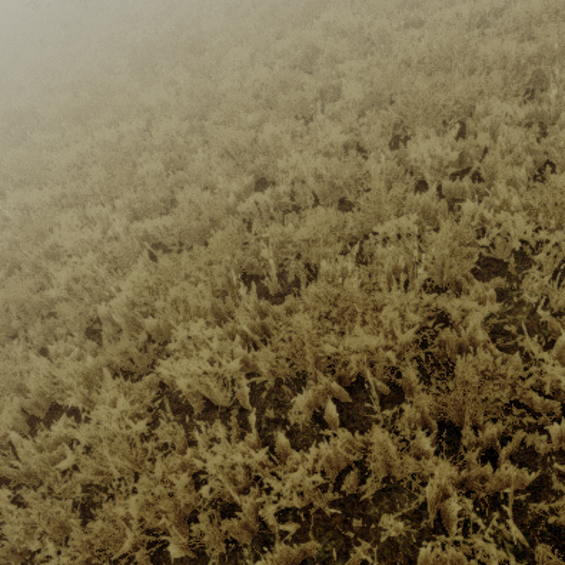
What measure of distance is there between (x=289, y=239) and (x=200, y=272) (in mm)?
920

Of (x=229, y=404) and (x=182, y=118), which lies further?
(x=182, y=118)

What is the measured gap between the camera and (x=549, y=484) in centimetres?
302

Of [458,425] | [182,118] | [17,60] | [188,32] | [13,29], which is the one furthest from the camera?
[13,29]

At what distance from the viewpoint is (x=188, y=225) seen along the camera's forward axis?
5248 mm

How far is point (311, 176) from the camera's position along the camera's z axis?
5.22 m

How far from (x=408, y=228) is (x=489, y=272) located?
83 centimetres

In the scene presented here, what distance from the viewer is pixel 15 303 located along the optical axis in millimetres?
5214

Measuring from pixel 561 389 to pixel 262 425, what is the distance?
2.04 meters

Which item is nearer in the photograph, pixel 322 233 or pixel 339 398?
pixel 339 398

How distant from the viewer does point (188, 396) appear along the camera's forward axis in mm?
3735

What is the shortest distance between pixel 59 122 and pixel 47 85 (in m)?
2.97

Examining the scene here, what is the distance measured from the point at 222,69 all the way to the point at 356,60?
9.72 feet

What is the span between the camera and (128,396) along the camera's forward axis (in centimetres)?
366

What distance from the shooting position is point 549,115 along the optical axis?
18.1 ft

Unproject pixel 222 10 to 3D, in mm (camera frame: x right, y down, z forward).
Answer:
(-1692, -7499, 12134)

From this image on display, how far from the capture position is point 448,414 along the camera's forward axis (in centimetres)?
325

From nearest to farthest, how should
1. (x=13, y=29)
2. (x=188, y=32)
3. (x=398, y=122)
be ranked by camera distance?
1. (x=398, y=122)
2. (x=188, y=32)
3. (x=13, y=29)

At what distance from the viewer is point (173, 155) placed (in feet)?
22.5

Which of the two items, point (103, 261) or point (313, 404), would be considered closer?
point (313, 404)

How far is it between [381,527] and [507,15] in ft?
24.0

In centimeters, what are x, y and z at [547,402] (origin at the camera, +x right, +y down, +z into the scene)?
(165, 75, 319)

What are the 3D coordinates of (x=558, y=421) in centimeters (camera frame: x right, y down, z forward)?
(175, 88, 326)
